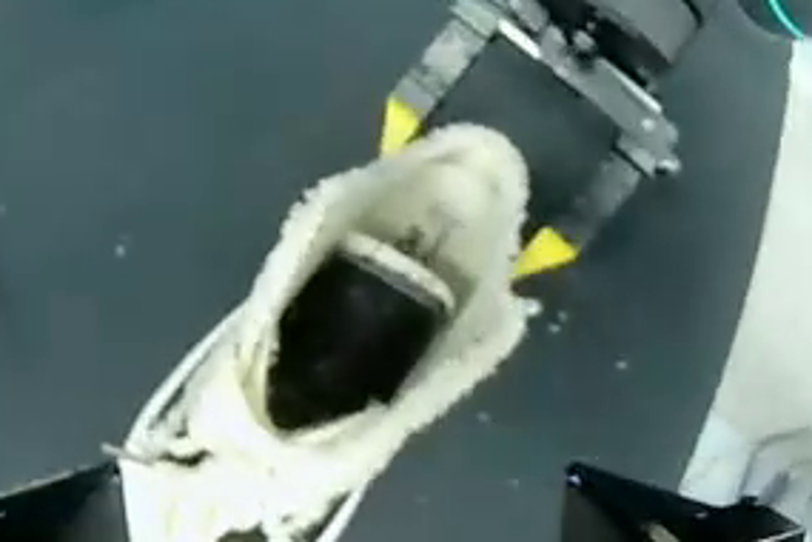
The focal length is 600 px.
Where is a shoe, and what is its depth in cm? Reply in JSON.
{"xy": [377, 315], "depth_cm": 23.1}
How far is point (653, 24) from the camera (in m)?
0.21
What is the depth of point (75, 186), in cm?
31.1
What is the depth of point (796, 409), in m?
1.08
